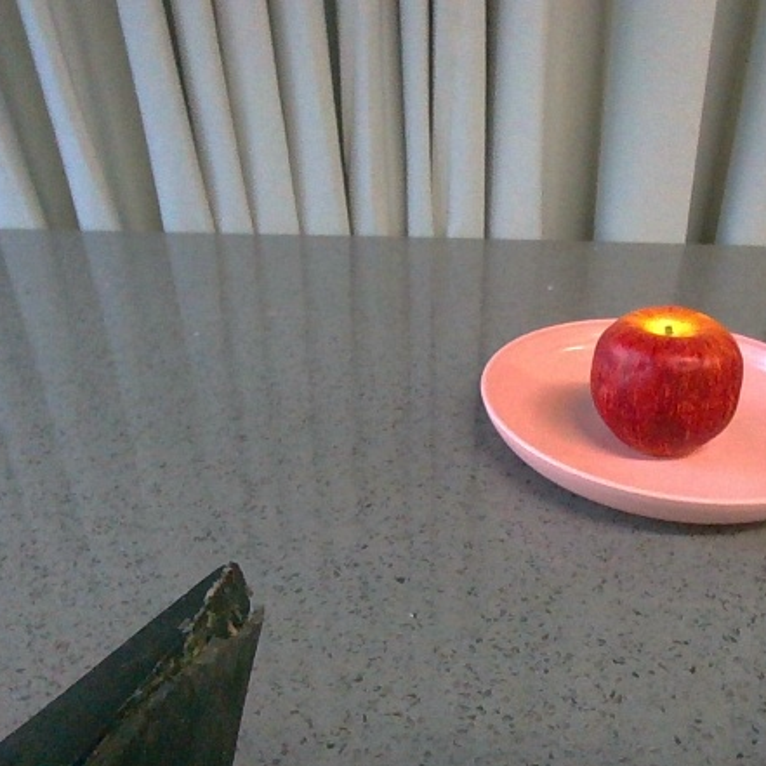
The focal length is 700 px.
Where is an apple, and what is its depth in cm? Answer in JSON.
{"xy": [666, 381], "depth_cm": 30.8}
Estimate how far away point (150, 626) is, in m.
0.08
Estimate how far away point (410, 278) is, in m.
0.61
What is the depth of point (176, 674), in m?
0.08
